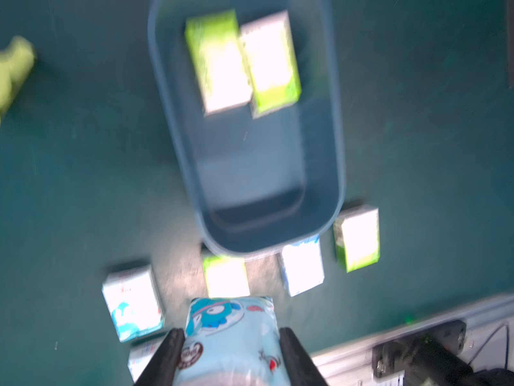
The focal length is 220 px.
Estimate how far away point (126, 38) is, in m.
0.23
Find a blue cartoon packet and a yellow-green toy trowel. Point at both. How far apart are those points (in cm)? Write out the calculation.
Blue cartoon packet: pixel (231, 353), depth ≈ 7.1 cm
Yellow-green toy trowel: pixel (4, 67), depth ≈ 20.7 cm
Offset in the image plane ≈ 27.8 cm
Depth offset = 20.7 - 7.1 = 13.6 cm
Total distance = √(offset in the image plane² + depth offset²) = √(27.8² + 13.6²) = 30.9 cm
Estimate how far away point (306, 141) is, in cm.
26.9
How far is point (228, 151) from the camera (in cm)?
26.7
